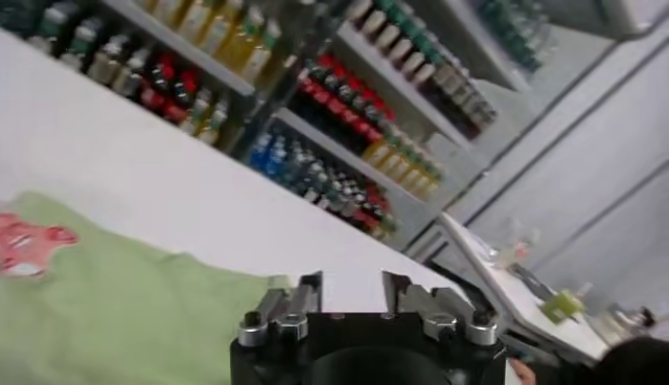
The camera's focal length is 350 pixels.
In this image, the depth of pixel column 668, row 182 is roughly 302 cm.
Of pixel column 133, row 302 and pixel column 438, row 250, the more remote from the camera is pixel column 438, row 250.
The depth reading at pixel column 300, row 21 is 113 cm.
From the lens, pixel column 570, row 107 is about 247 cm away.
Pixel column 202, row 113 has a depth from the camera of 118 cm.
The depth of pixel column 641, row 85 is 245 cm.
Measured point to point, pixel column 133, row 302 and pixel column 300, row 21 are 109 cm apart.
